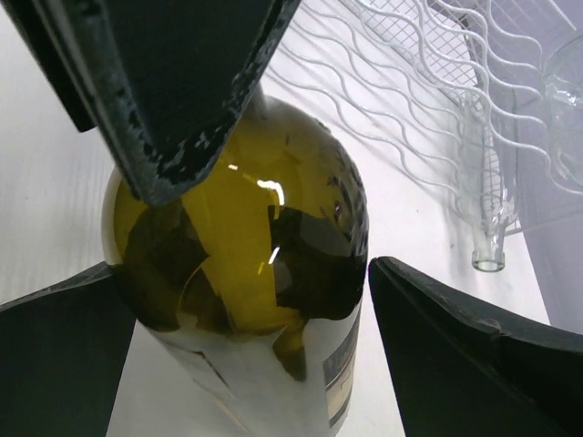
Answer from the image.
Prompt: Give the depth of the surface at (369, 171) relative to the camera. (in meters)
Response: Roughly 0.413m

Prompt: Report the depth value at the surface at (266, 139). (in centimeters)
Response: Roughly 9.1cm

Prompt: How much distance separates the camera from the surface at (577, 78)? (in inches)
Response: Roughly 15.3in

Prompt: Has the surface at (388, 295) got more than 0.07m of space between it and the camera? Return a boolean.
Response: True

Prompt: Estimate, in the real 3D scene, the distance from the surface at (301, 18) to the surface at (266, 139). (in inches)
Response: Roughly 15.3in

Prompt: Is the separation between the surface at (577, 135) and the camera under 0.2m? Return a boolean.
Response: False

